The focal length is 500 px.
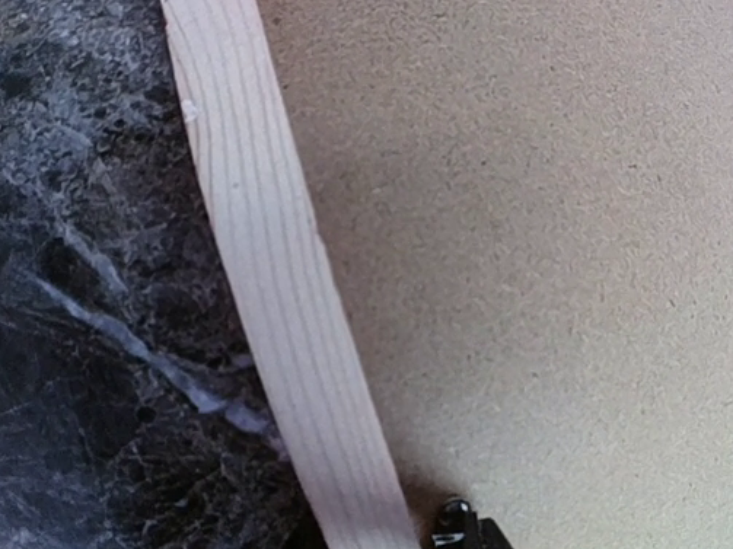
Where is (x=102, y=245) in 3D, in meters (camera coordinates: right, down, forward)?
(-0.048, -0.005, 0.083)

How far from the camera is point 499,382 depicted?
0.102 metres

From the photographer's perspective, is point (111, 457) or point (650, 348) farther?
point (650, 348)

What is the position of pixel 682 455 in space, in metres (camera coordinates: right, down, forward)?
(0.090, 0.052, 0.117)

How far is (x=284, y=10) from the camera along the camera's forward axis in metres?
0.091

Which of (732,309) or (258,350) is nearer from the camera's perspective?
(258,350)

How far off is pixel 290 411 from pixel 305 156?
4.7 cm

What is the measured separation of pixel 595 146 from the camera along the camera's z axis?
10.9 centimetres

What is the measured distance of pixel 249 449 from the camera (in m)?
0.092

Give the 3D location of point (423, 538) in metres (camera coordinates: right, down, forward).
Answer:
(0.012, 0.057, 0.098)

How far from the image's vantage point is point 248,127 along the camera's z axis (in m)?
0.079

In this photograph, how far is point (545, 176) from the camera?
106mm

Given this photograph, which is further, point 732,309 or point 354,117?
point 732,309

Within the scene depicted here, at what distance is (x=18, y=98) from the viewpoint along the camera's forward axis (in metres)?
0.076

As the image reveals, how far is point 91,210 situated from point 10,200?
17 mm

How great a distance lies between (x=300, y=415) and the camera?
0.270 ft

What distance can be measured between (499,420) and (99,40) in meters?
0.113

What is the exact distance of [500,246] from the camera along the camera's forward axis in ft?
0.338

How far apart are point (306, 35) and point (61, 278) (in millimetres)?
67

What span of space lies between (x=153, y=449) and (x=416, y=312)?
0.058 m

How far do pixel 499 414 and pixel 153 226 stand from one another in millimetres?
79
